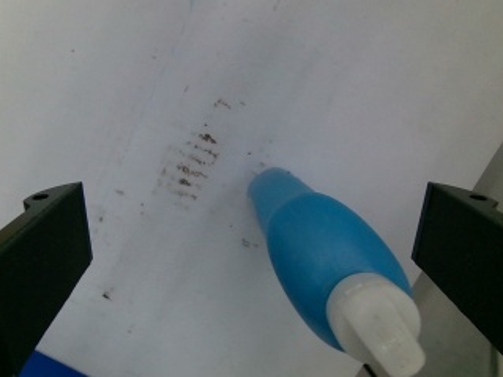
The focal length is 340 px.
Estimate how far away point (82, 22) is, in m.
0.296
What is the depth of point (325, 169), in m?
0.313
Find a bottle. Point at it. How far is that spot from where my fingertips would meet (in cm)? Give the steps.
Where the fingertips would meet: at (250, 210), depth ~ 11.4 cm
Bottle: at (339, 273), depth ~ 14.5 cm
Forward = object depth - fingertip depth = 14.5 - 11.4 = 3.1 cm
Right of the fingertips ~ 4.1 cm
Down from the fingertips ~ 2.9 cm
Distance = sqrt(forward**2 + right**2 + down**2) = sqrt(3.1**2 + 4.1**2 + 2.9**2) = 5.9 cm
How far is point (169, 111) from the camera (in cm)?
30.6
